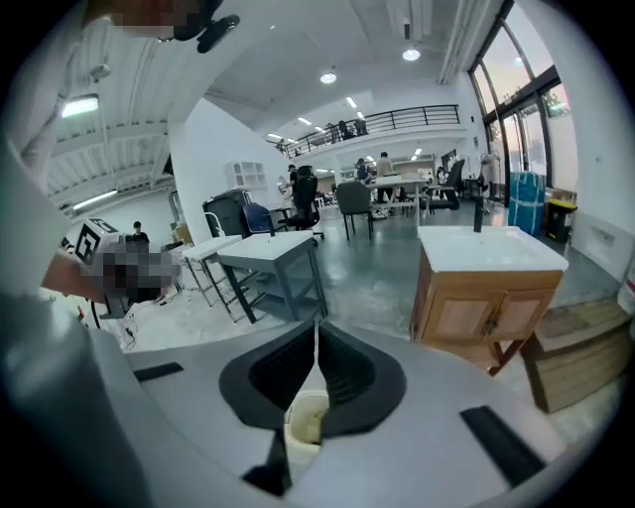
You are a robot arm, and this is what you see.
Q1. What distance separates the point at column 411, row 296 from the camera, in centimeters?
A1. Roughly 89.1 centimeters.

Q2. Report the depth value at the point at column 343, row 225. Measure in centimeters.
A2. Depth: 297.9 centimeters.

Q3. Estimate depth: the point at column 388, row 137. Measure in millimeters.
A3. About 4405 millimeters.

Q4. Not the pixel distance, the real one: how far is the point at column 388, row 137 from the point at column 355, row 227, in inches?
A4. I'd say 175.5 inches.

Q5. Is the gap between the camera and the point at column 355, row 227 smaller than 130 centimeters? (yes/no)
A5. No

